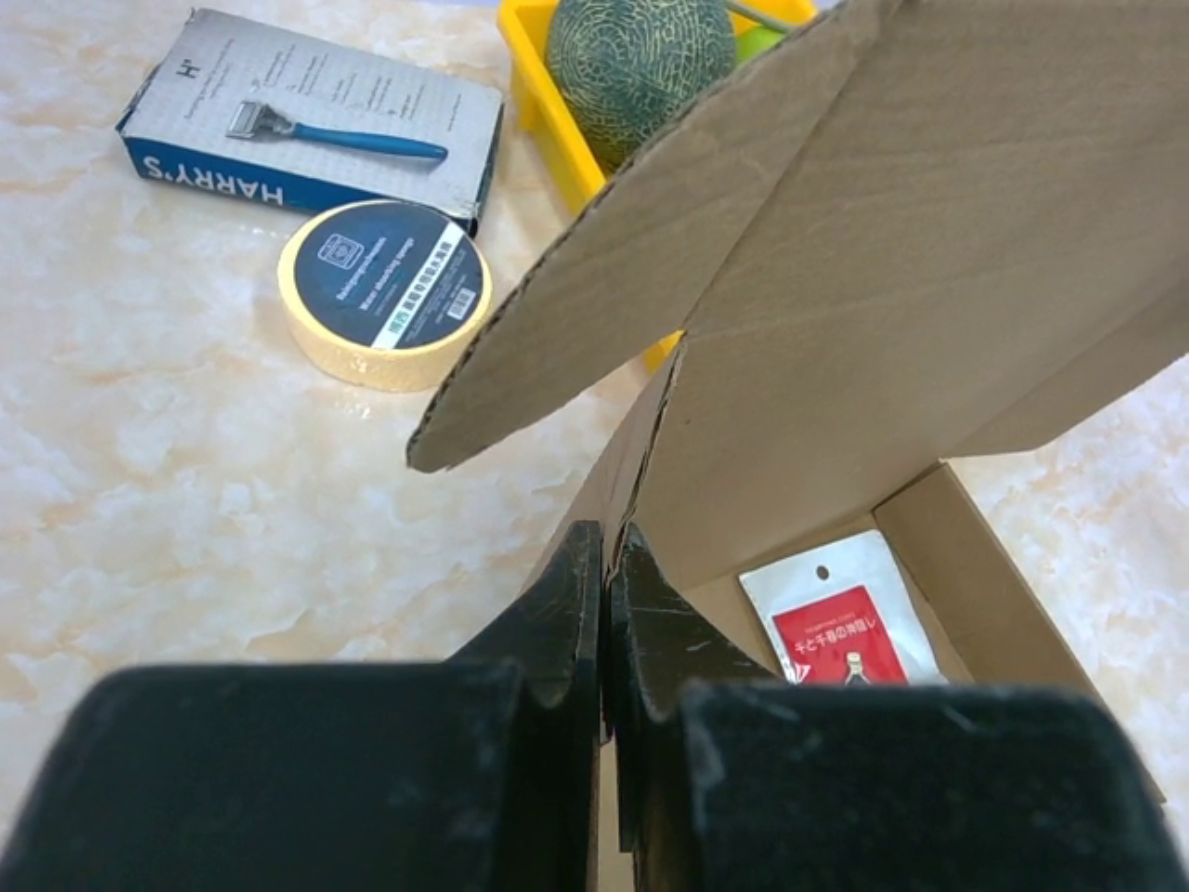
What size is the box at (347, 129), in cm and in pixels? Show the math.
Real size ≈ 19.6 cm
Opposite edges: (142, 86), (493, 160)
Apparent size = √((493 - 142)² + (160 - 86)²) = 359 px
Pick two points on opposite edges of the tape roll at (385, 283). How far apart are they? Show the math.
Real size ≈ 10.6 cm
Opposite edges: (323, 370), (434, 212)
Apparent size = √((434 - 323)² + (370 - 212)²) = 193 px
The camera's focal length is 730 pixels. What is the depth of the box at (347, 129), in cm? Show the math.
Depth = focal length · real size / apparent size = 730 · 19.6 / 359 = 39.9 cm
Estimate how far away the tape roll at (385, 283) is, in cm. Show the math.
Depth = focal length · real size / apparent size = 730 · 10.6 / 193 = 40.1 cm
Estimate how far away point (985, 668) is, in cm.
38.7
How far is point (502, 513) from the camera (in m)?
0.374
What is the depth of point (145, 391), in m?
0.358
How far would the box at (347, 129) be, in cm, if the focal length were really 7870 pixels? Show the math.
Depth = focal length · real size / apparent size = 7870 · 19.6 / 359 = 429.7 cm
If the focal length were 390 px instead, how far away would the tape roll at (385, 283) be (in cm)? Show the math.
Depth = focal length · real size / apparent size = 390 · 10.6 / 193 = 21.4 cm
